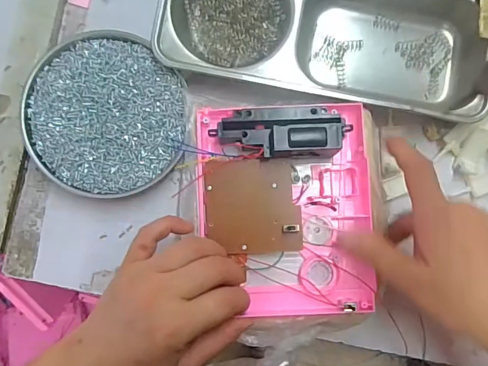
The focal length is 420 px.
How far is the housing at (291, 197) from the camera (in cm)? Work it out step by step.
Edges: (289, 105), (289, 317)
Physical span ~ 16.0 cm
Span in pixels = 317 - 105 = 212 px
Distance = focal length * physical span / span in pixels = 420 * 16.0 / 212 = 31.7 cm
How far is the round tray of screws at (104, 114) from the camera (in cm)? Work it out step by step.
Edges: (104, 30), (104, 198)
Physical span ~ 14.0 cm
Span in pixels = 198 - 30 = 168 px
Distance = focal length * physical span / span in pixels = 420 * 14.0 / 168 = 35.0 cm
